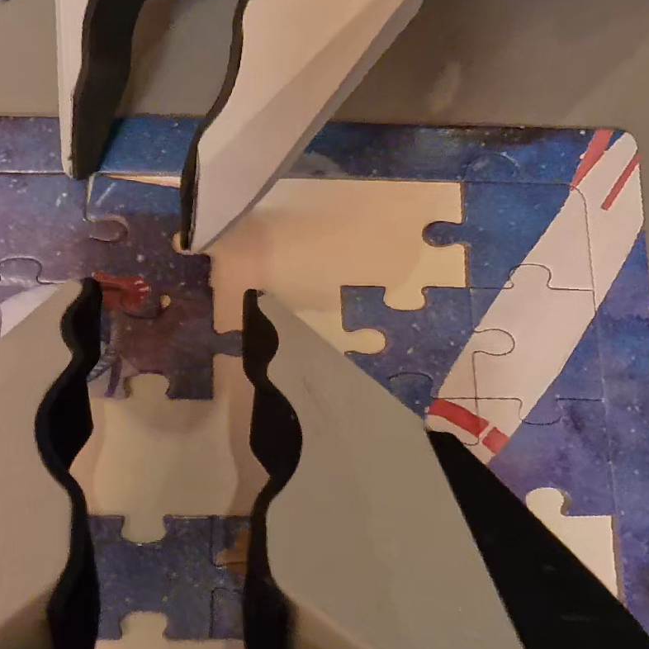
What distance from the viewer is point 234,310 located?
6.51 inches

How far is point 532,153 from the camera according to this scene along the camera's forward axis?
0.636ft

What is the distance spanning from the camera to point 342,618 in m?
0.069

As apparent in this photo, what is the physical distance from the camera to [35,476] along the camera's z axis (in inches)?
3.10

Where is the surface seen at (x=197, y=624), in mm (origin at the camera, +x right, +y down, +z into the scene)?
(-30, 69, 147)

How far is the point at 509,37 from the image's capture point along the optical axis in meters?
0.200

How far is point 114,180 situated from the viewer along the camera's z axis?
0.165 m

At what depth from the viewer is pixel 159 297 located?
161 mm

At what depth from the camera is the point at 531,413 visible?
0.178m

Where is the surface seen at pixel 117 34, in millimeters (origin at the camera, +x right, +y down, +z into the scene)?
(-44, -61, 137)

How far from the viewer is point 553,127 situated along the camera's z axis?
0.646ft
